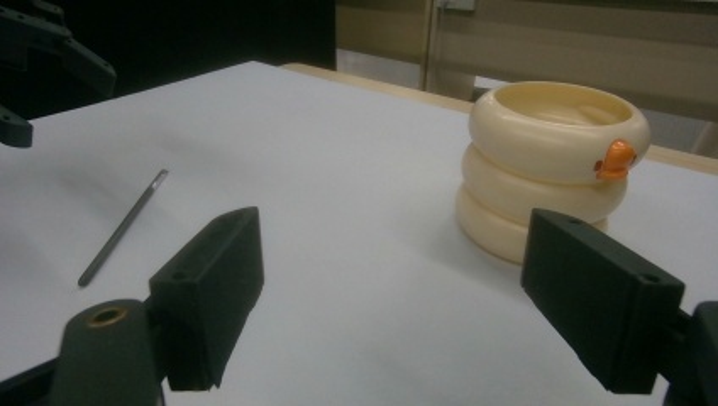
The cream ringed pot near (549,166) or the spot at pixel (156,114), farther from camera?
I think the spot at pixel (156,114).

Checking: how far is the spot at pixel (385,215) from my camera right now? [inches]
It's about 11.8 inches away.

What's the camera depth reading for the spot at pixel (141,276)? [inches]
Maybe 9.9 inches.

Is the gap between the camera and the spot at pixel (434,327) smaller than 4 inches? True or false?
false

